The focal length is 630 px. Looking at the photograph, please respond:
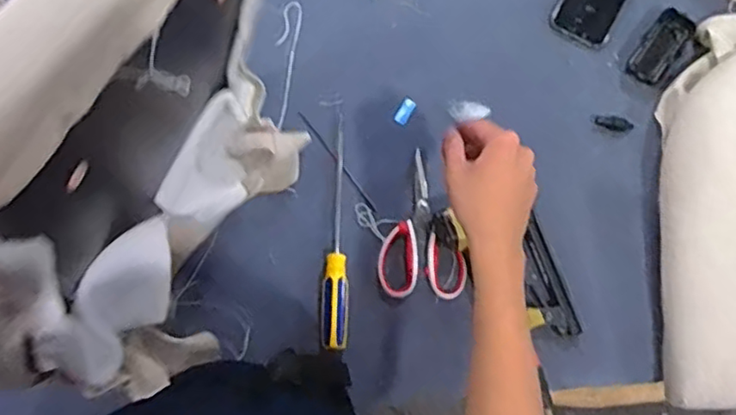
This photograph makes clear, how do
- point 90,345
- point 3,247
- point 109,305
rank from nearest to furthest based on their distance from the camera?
1. point 3,247
2. point 90,345
3. point 109,305

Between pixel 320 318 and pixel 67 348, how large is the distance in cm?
29.1

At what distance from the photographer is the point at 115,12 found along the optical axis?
0.37m

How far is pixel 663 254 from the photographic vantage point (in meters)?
0.77

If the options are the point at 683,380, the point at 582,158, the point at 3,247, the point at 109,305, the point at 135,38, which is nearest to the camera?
the point at 3,247

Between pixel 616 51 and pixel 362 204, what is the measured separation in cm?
40.2

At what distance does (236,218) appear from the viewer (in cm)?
78.3

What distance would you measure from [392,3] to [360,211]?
0.977 feet

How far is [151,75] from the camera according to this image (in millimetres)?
419

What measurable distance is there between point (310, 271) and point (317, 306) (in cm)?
4.4

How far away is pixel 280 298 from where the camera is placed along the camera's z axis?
2.438 ft

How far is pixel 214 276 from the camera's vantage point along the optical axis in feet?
2.45

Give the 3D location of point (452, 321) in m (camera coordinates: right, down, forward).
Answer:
(0.102, 0.138, 0.755)

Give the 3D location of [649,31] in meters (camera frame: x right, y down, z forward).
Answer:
(0.381, -0.238, 0.846)

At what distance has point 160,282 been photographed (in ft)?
2.04

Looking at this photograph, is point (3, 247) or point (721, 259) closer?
point (3, 247)

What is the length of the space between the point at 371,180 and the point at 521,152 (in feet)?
0.91

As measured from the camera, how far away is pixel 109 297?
1.964 ft

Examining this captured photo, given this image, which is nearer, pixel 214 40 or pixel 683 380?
pixel 214 40

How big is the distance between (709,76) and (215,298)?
67.9cm

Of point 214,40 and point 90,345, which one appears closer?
point 90,345

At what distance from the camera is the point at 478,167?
0.55 meters

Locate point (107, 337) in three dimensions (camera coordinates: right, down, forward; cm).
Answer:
(-23.6, 11.8, 56.5)
